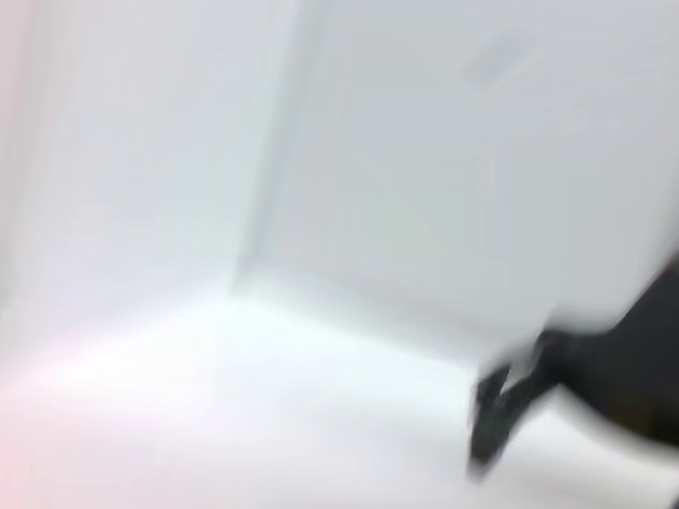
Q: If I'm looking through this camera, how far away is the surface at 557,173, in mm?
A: Somewhere near 885 mm.
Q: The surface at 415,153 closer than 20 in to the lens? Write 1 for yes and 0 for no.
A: 0
